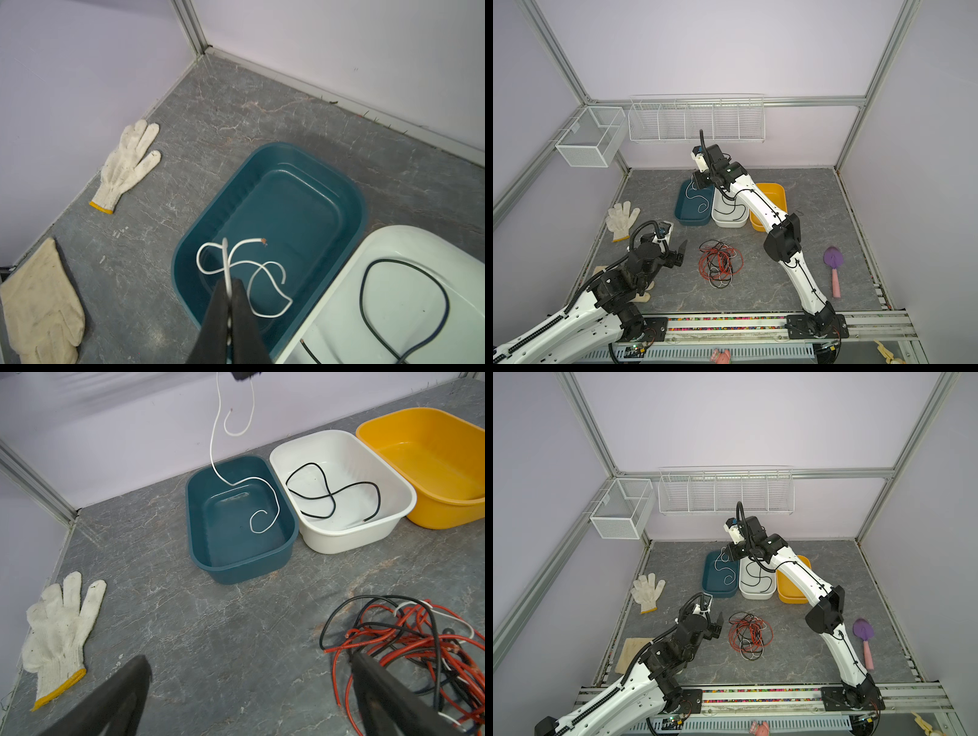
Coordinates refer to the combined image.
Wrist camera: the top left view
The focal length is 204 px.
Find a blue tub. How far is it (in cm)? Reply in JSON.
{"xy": [352, 195], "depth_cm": 24.7}
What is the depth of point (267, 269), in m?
0.294
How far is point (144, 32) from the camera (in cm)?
46.1
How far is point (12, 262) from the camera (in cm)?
49.5
